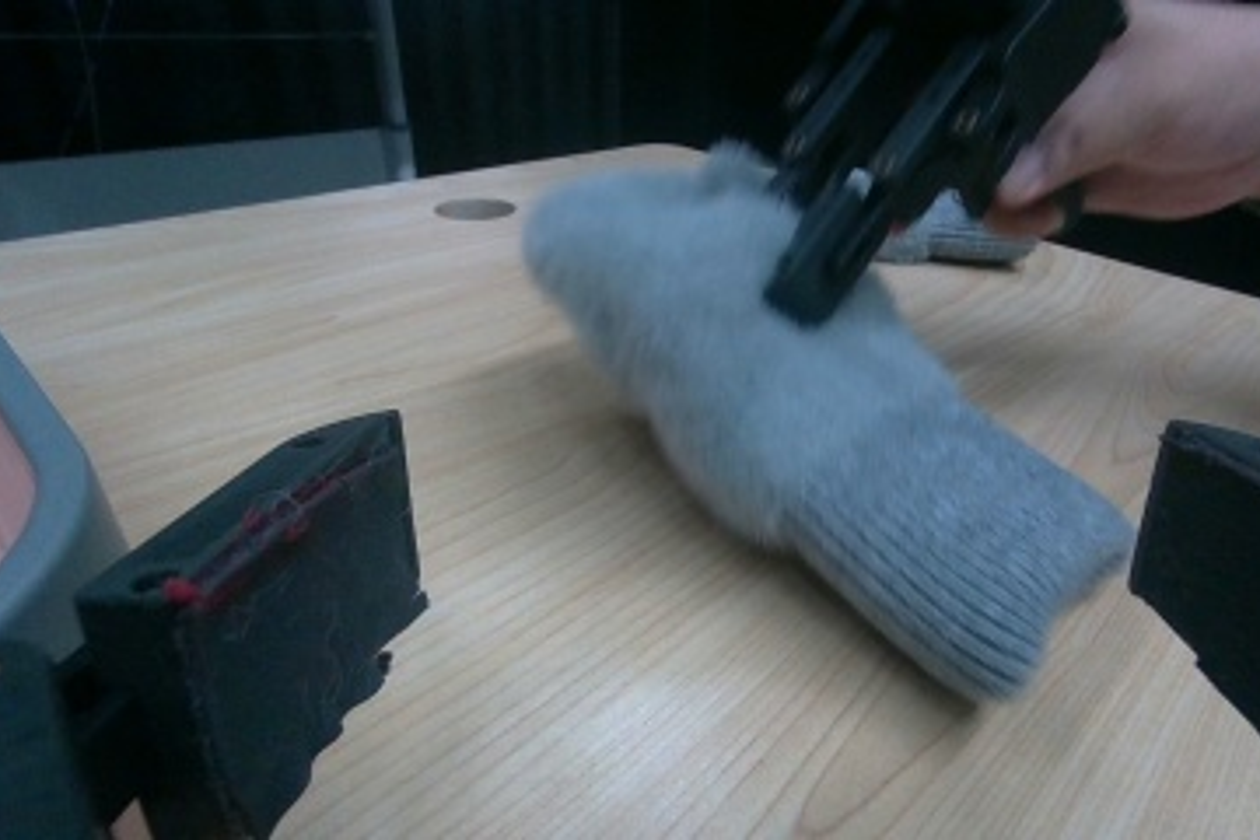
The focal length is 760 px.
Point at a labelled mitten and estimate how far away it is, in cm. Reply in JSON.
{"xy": [824, 439], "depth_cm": 19.0}
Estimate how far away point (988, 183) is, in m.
0.205
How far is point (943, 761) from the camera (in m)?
0.158
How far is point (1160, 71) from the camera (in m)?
0.220
